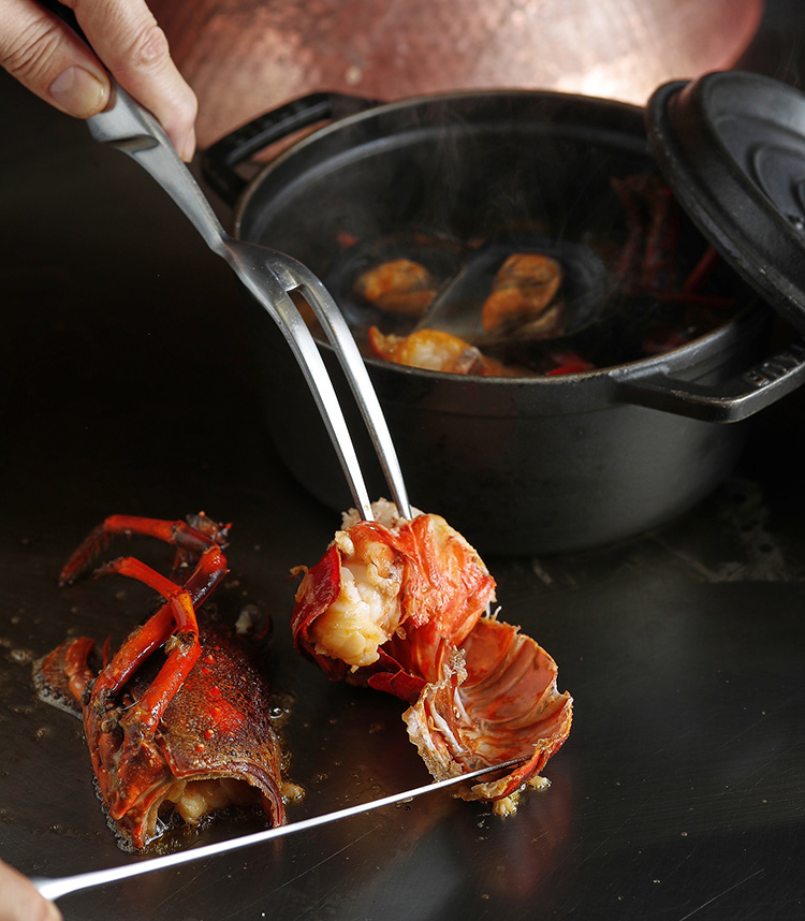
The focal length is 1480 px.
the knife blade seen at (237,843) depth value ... 44.6 centimeters
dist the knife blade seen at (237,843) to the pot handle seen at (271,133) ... 34.1 centimeters
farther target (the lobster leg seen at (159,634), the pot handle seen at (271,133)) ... The pot handle
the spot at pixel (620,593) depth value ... 57.8 centimeters
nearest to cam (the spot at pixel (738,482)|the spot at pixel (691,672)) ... The spot at pixel (691,672)
